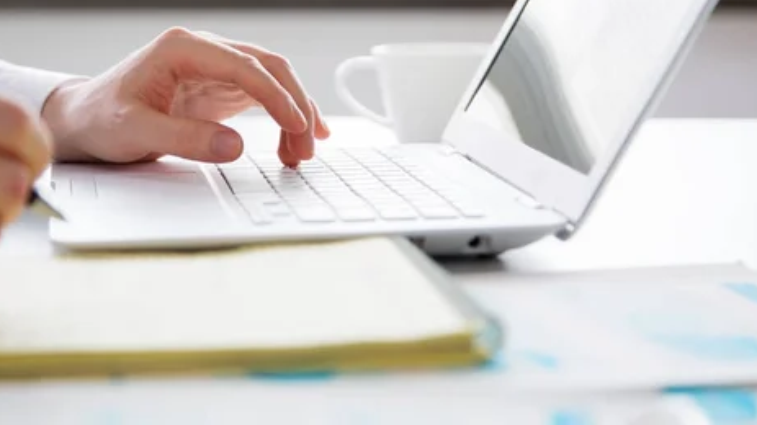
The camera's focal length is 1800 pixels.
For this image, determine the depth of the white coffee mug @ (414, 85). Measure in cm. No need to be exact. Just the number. 135
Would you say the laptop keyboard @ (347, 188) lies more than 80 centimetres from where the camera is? yes
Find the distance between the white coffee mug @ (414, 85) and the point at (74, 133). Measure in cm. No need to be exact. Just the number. 29
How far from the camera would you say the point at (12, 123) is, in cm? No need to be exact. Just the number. 83
